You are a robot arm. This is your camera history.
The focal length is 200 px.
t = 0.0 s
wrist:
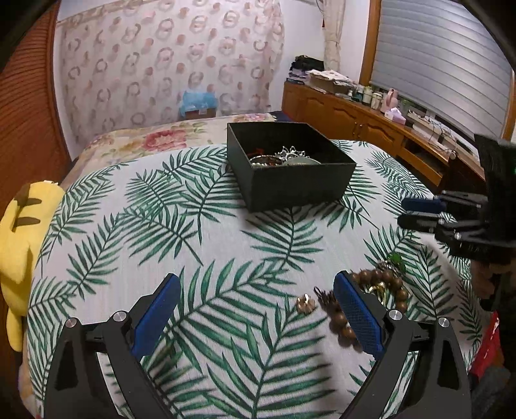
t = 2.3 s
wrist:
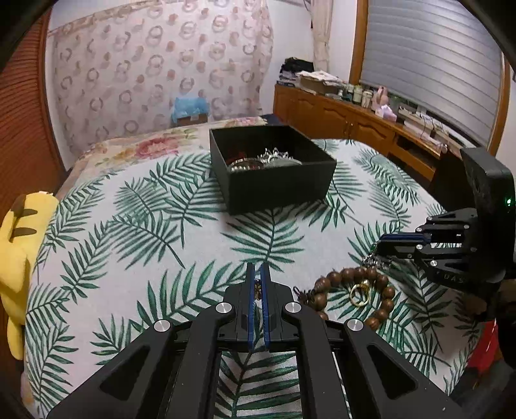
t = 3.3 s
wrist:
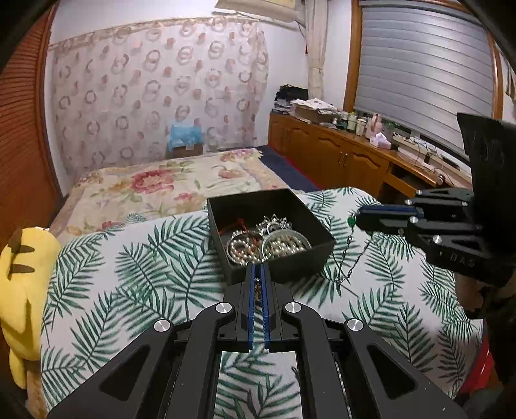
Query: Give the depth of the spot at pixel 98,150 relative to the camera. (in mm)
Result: 1388 millimetres
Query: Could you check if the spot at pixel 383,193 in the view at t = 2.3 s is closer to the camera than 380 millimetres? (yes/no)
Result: yes
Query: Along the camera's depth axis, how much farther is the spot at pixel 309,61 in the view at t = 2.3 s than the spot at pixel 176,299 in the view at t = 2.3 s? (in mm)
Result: 1525 millimetres
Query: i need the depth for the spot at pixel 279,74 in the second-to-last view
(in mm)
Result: 1817 millimetres
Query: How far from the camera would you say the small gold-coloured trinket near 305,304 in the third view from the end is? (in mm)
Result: 140 millimetres
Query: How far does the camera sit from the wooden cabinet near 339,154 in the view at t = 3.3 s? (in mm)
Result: 1420 millimetres
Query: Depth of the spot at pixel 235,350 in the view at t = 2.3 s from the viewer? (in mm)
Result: 67 millimetres
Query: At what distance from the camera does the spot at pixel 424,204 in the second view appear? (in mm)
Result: 272 millimetres
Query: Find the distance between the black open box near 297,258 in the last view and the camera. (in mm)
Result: 204 millimetres
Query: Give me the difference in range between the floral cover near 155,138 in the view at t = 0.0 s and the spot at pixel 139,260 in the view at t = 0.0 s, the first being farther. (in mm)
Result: 820 millimetres
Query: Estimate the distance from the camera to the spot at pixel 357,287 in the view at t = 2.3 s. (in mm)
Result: 159 millimetres
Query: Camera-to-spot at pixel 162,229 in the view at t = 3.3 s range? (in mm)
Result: 284 millimetres
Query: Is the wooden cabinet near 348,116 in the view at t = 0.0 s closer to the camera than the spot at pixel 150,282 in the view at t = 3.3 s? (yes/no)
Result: no
